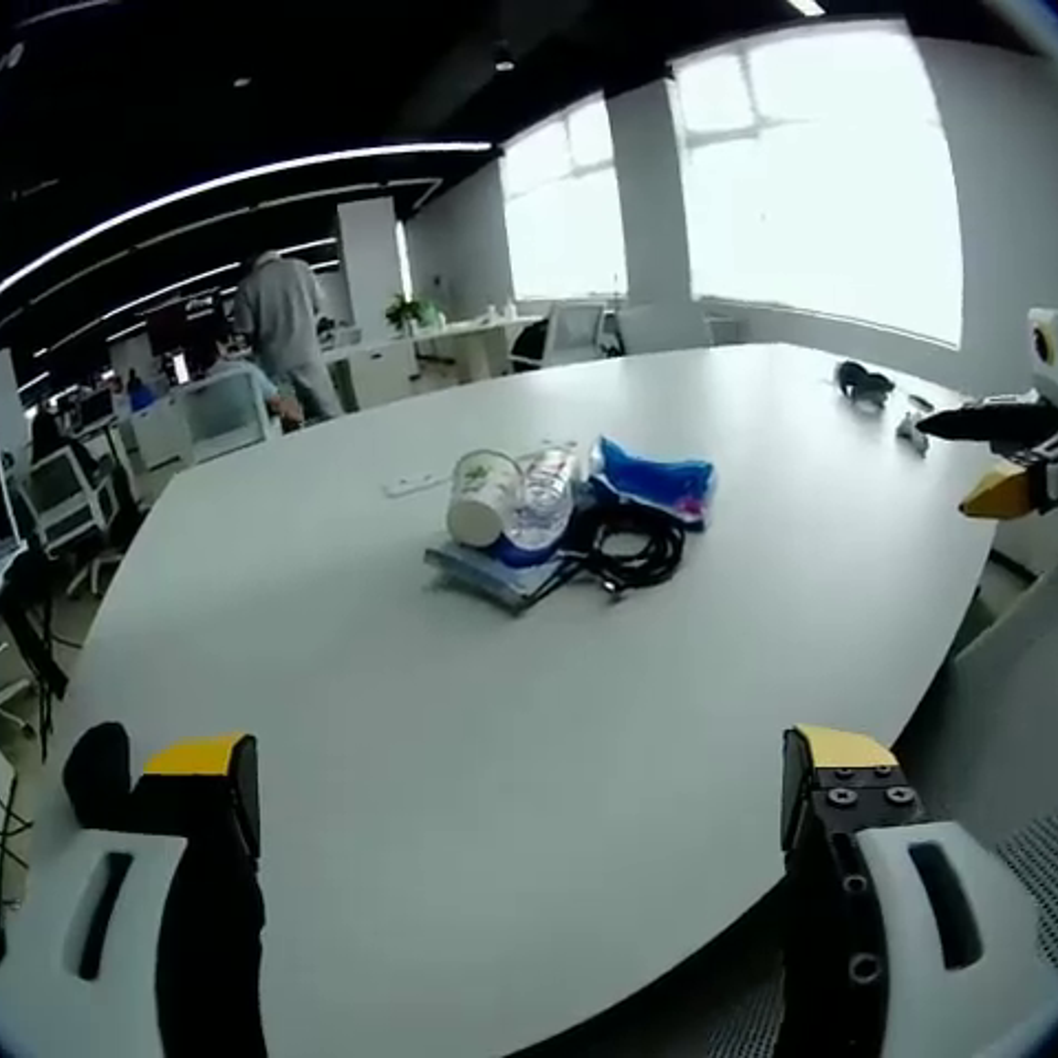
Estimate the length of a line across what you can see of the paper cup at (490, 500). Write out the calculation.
True size: about 5.7 cm
Edge pixels: (452, 490), (512, 506)
Apparent size = sqrt((512 - 452)^2 + (506 - 490)^2) = 62 px
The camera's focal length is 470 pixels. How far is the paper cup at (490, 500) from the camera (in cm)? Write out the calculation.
Depth = focal length * true size / apparent size = 470 * 5.7 / 62 = 43.2 cm
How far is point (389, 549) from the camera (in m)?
0.480
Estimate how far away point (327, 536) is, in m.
0.522
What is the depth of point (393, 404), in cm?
109.9
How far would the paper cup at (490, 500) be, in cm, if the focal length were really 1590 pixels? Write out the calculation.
Depth = focal length * true size / apparent size = 1590 * 5.7 / 62 = 146.2 cm
